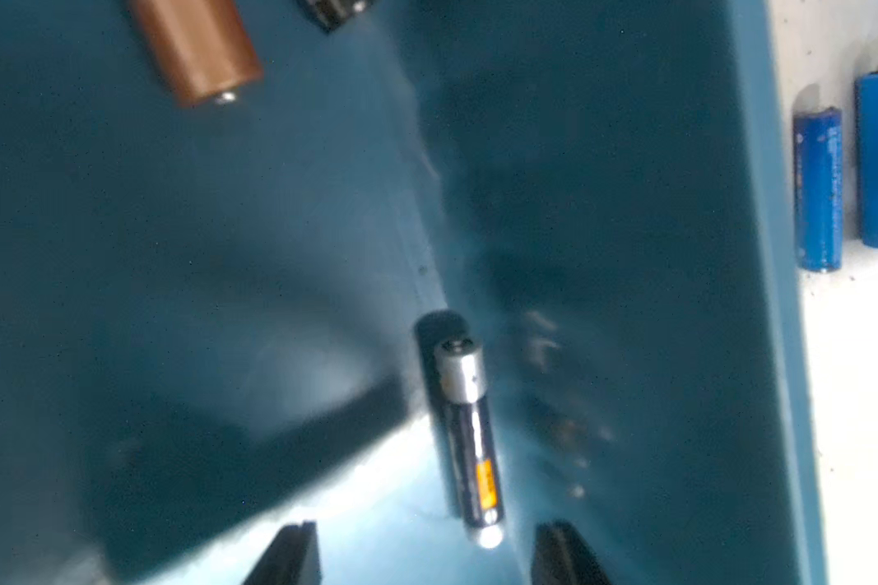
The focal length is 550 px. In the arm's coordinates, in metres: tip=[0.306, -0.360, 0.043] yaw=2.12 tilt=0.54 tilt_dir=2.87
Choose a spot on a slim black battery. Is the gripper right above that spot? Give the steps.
Slim black battery: pixel (471, 434)
Going straight down, the gripper lands at: (396, 480)
Offset right in the picture ~ 0.014 m
Offset up in the picture ~ 0.010 m
Picture right, in the arm's axes = (cos(yaw), sin(yaw)) = (cos(2.12), sin(2.12)) = (-0.522, 0.853)
Picture up, in the arm's axes = (-sin(yaw), cos(yaw)) = (-0.853, -0.522)
Move = offset right * picture right + offset up * picture up = 0.014 * (-0.522, 0.853) + 0.010 * (-0.853, -0.522) = (-0.016, 0.007) m
Goal = tip + move = (0.306, -0.360) + (-0.016, 0.007) = (0.290, -0.353) m
Distance to move = sqrt((-0.016)**2 + 0.007**2) = 0.017 m
Lined up (within 0.02 m)? 0.017 < 0.02, so yes
